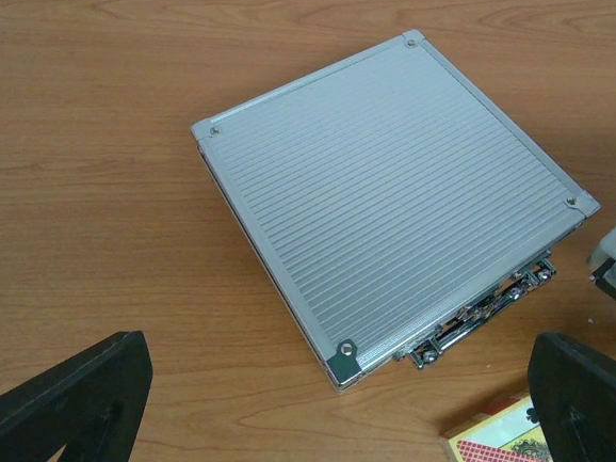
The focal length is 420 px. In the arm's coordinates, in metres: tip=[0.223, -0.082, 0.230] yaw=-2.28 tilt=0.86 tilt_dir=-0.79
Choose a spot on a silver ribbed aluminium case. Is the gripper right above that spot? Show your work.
Silver ribbed aluminium case: pixel (387, 195)
Where the gripper would land: (313, 383)
Offset right in the image ≈ 0.043 m
Offset up in the image ≈ 0.109 m
Image right, in the arm's axes = (cos(yaw), sin(yaw)) = (cos(-2.28), sin(-2.28)) = (-0.651, -0.759)
Image up, in the arm's axes = (-sin(yaw), cos(yaw)) = (0.759, -0.651)
Move = offset right × image right + offset up × image up = 0.043 × (-0.651, -0.759) + 0.109 × (0.759, -0.651) = (0.055, -0.104) m
New position = tip + move = (0.223, -0.082) + (0.055, -0.104) = (0.278, -0.186) m
Distance to move = √(0.055² + (-0.104)²) = 0.118 m
Lined up (within 0.02 m)? 0.118 ≥ 0.02, so no
